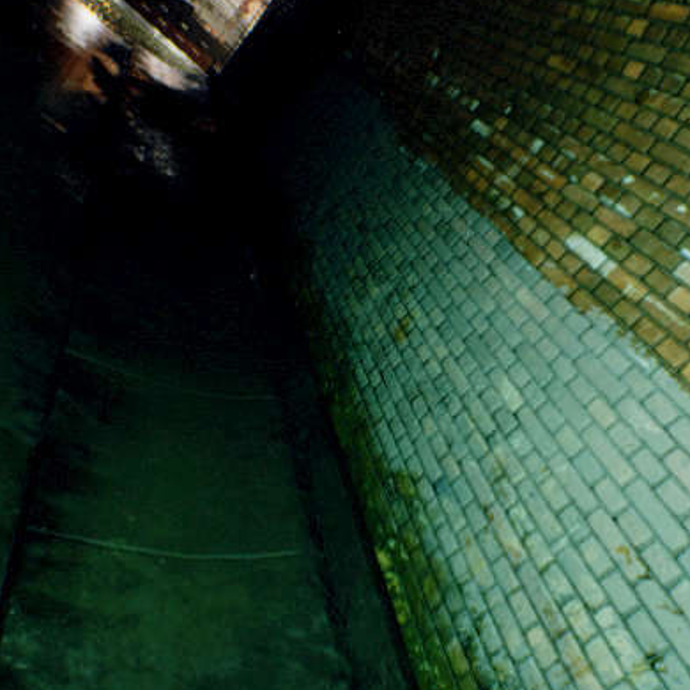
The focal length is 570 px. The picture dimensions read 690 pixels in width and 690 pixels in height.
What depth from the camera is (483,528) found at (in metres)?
2.50

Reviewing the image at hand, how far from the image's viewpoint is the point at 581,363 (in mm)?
2522

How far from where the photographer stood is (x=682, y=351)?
219 centimetres

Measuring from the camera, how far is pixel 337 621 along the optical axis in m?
2.67

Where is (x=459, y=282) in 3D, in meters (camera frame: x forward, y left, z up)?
(3.43, -0.71, 0.37)

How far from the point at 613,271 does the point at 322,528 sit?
2.02 metres

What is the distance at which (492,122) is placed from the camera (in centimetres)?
390

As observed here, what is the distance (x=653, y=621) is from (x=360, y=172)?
13.8 feet

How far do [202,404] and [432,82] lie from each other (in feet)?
10.7

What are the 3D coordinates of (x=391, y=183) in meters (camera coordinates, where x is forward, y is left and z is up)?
(4.60, -0.40, 1.29)

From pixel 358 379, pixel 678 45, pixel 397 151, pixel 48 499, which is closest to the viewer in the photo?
pixel 48 499

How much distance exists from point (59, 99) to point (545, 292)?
6.04 m

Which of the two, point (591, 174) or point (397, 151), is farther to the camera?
point (397, 151)

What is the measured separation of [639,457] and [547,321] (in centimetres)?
87

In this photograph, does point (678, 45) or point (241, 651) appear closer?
point (241, 651)

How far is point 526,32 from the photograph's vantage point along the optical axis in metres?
3.93

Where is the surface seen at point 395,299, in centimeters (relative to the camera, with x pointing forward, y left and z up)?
(383, -36, 30)

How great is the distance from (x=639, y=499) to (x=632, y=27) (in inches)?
100

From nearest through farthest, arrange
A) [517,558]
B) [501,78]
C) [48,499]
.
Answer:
1. [517,558]
2. [48,499]
3. [501,78]

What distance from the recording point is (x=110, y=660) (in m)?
2.16

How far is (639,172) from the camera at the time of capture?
2728 millimetres

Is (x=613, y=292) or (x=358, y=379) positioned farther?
(x=358, y=379)

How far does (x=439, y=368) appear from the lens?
3.20 meters
